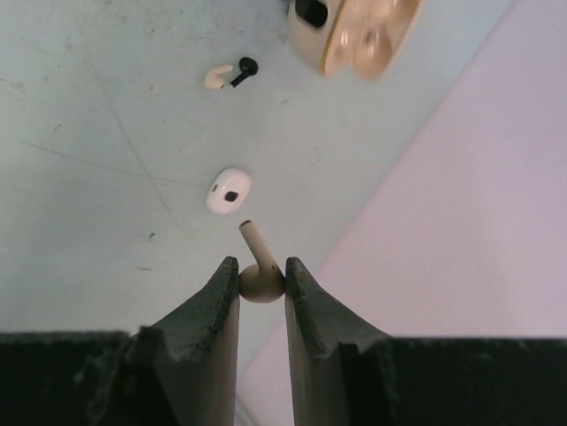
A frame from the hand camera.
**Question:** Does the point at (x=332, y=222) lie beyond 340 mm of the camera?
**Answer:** yes

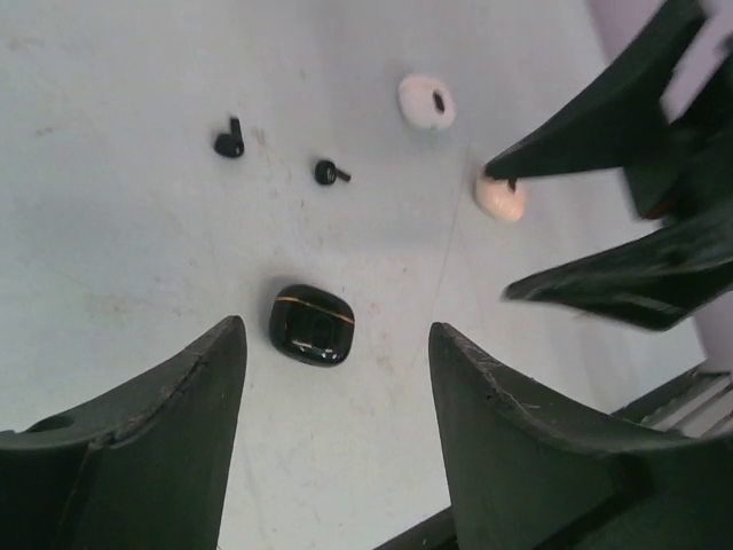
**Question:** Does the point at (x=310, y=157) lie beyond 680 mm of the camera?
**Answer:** no

